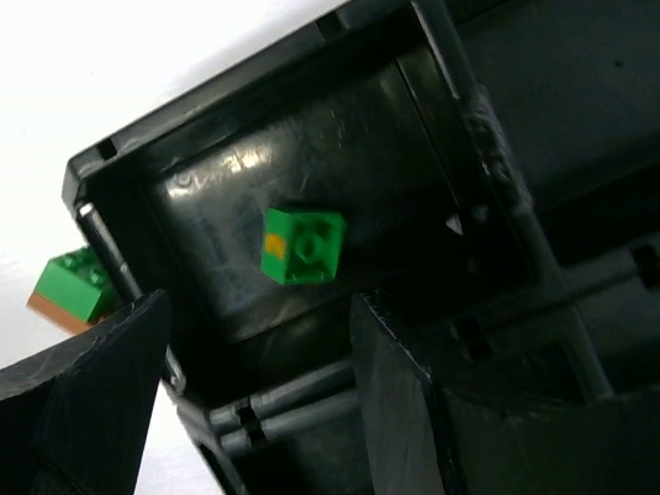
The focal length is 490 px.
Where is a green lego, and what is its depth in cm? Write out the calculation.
Location: (302, 241)
Opposite edges: (263, 245), (339, 251)
Apparent span = √((339 − 263)² + (251 − 245)²) = 76 px
True span ≈ 3.6 cm
Distance = focal length × true span ÷ apparent span = 490 × 3.6 ÷ 76 = 23.2 cm
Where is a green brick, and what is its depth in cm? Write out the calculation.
Location: (74, 283)
Opposite edges: (48, 262), (114, 302)
Apparent span = √((114 − 48)² + (302 − 262)²) = 77 px
True span ≈ 3.8 cm
Distance = focal length × true span ÷ apparent span = 490 × 3.8 ÷ 77 = 24.2 cm
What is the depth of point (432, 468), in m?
0.07
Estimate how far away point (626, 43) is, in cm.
21.7
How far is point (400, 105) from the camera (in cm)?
23.1
